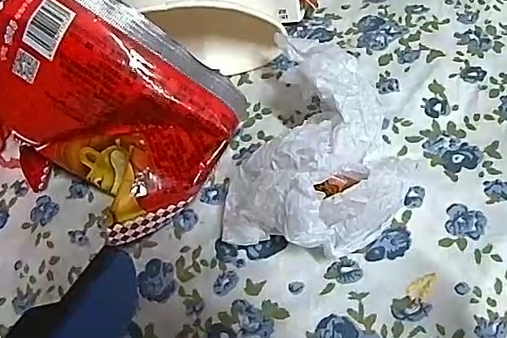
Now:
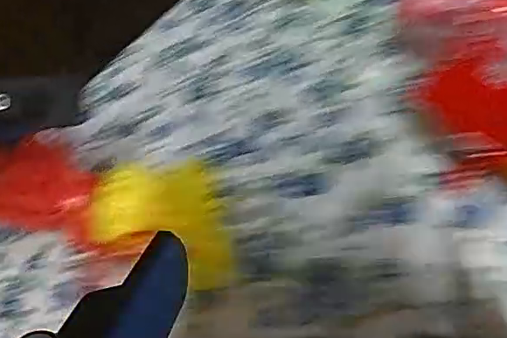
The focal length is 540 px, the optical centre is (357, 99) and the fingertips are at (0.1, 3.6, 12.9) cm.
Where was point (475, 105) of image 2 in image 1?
[7, 109]
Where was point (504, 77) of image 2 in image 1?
[26, 77]
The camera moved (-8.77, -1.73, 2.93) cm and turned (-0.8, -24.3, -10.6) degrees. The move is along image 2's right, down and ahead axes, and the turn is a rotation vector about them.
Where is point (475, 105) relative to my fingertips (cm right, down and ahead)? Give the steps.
Same point in image 1: (7, 109)
Lens distortion: too large to triangulate
Depth ~ 18.2 cm
Right of the camera = (x - centre x) * depth / focal length = (475 - 357) * 18.2 / 540 = 4.0 cm
Down from the camera = (y - centre y) * depth / focal length = (105 - 99) * 18.2 / 540 = 0.2 cm
Offset = (right, down, depth) - fingertips = (4.0, 0.2, 18.2) - (0.1, 3.6, 12.9) = (3.9, -3.4, 5.3) cm
Would the fingertips close on that exact spot? no
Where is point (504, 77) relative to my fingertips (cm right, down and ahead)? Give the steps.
Same point in image 1: (26, 77)
Lens distortion: too large to triangulate
Depth ~ 17.4 cm
Right of the camera ~ 4.9 cm
Down from the camera ~ -0.7 cm
Offset = (right, down, depth) - fingertips = (4.9, -0.7, 17.4) - (0.1, 3.6, 12.9) = (4.8, -4.3, 4.5) cm
Would the fingertips close on that exact spot? no
